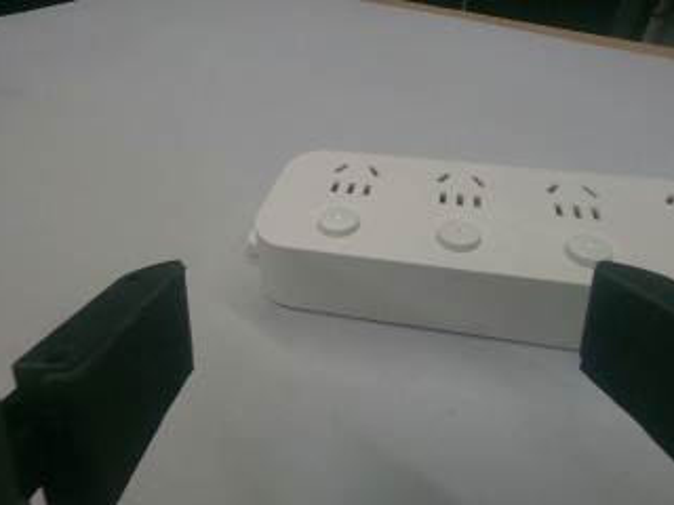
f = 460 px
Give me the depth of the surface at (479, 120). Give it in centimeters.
28.8 cm
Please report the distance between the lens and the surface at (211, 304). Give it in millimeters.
176 mm
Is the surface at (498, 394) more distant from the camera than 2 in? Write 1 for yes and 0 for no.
1
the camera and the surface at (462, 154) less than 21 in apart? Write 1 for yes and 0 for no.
1
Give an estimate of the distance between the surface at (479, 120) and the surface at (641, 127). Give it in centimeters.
9.6 cm
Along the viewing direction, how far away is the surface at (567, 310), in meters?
0.145 m
